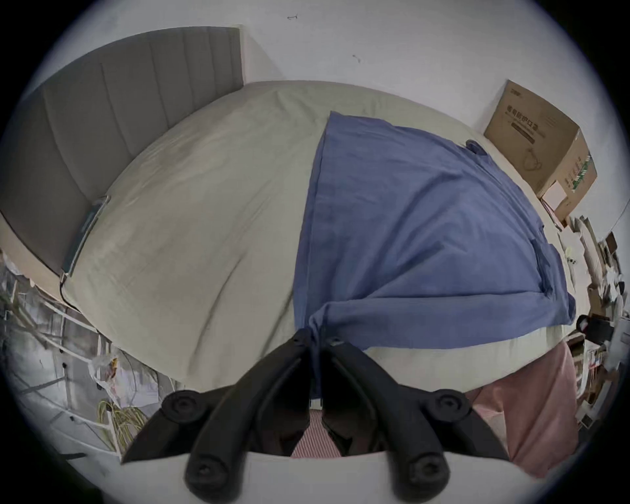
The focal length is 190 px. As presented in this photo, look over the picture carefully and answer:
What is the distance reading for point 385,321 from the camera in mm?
134

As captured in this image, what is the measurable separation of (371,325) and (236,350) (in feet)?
0.34

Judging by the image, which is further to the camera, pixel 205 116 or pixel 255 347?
pixel 205 116

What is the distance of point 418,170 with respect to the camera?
0.24 meters

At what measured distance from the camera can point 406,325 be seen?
0.13m

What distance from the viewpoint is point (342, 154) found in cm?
25.1

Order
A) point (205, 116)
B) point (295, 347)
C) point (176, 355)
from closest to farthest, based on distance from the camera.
point (295, 347) < point (176, 355) < point (205, 116)

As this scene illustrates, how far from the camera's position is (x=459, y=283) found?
15.2 centimetres

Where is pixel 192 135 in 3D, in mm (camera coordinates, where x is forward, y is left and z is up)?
(296, 269, 256)

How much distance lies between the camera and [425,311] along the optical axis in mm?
135

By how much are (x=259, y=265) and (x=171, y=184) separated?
0.20m

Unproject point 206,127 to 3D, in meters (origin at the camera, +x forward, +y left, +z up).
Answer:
(0.316, 0.247, 0.286)

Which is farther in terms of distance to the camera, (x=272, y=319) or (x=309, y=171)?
(x=309, y=171)

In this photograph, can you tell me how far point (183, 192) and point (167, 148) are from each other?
215mm

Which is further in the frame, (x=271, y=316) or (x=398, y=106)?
(x=398, y=106)

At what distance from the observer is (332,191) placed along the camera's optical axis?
0.21 m

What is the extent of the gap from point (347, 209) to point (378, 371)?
161 mm

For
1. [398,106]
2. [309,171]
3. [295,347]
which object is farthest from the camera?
[398,106]

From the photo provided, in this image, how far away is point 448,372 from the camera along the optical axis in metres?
0.12

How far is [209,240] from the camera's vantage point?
164 millimetres

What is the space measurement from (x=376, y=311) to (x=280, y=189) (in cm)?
16.2

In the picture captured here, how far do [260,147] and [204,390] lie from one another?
31.2 centimetres

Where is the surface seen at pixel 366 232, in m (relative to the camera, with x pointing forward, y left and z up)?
(0.178, -0.050, 0.020)
